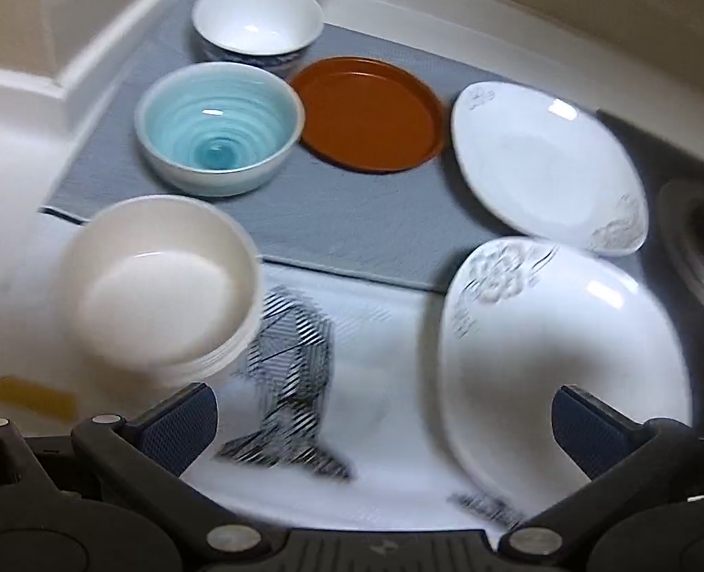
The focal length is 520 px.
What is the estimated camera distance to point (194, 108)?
0.356 meters

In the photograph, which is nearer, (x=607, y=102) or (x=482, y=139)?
(x=482, y=139)

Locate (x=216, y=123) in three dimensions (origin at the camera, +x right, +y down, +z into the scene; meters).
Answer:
(-0.103, -0.120, 0.363)

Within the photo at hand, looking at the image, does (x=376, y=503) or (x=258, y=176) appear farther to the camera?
(x=258, y=176)

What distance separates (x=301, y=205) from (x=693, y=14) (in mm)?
555

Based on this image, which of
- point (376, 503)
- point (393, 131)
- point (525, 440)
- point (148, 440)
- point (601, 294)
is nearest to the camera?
point (148, 440)

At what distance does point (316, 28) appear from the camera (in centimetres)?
39.2

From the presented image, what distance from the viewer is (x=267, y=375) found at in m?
0.293

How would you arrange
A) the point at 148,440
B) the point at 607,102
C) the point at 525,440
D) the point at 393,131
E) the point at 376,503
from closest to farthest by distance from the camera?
the point at 148,440
the point at 376,503
the point at 525,440
the point at 393,131
the point at 607,102

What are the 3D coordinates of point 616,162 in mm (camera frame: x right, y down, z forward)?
(265, -124, 456)

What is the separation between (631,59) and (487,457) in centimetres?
54.7

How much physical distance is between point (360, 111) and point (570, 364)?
27.0 centimetres

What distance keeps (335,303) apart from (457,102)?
228 mm

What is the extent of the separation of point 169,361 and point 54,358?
0.238 feet

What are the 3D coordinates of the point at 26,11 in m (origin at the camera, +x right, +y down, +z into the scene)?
(-0.221, -0.178, 0.254)

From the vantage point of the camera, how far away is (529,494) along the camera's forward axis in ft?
0.919

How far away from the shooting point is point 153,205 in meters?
0.278

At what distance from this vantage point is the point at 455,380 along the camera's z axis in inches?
11.76

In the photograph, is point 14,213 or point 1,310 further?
point 14,213

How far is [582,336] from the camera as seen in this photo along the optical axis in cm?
34.8

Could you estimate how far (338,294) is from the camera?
33.5 centimetres

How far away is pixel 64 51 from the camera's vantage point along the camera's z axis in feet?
1.043

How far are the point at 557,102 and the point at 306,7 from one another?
267 millimetres
